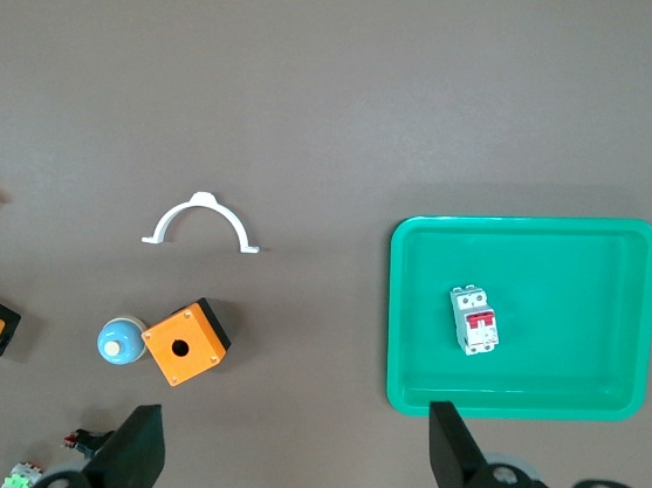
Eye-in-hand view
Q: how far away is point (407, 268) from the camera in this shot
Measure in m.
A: about 0.589 meters
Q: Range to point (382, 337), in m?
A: about 0.604 meters
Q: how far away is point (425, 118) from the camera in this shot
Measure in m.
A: about 0.564 meters
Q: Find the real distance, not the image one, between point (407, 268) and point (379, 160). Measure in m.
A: about 0.143 meters
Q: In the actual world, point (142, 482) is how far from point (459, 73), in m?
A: about 0.553 meters
